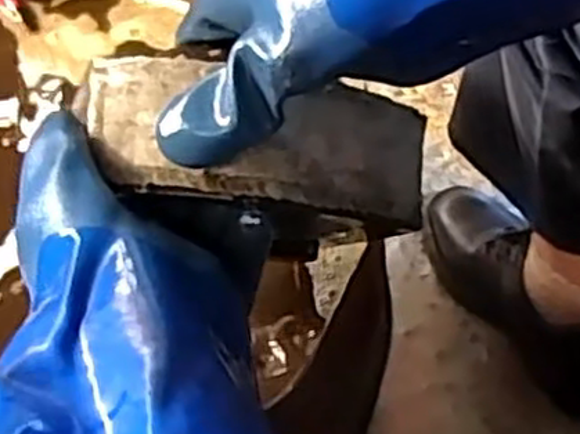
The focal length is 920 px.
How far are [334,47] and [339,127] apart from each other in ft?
0.207

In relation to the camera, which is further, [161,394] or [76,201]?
[76,201]

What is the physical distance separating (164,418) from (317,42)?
0.163m

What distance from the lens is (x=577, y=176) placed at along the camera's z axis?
691 mm

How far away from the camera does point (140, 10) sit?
80.5cm

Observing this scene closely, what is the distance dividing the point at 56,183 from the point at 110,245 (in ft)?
0.126

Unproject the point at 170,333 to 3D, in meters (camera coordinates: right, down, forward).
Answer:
(-0.041, 0.041, 0.319)

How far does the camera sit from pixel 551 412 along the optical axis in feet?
2.865

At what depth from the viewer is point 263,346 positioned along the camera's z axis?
1.954 feet

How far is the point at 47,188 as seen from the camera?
1.220ft

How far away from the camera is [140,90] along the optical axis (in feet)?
1.334

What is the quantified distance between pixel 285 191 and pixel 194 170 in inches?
1.62

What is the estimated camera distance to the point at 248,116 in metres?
0.385

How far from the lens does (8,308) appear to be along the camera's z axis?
0.627 m

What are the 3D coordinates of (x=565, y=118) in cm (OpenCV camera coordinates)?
(19.7, -7.0, 65.0)

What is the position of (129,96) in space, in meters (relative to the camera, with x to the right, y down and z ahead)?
(-0.069, -0.051, 0.407)

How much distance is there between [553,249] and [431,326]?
0.191m

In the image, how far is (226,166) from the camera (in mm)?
400

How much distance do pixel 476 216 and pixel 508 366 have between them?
15.8cm
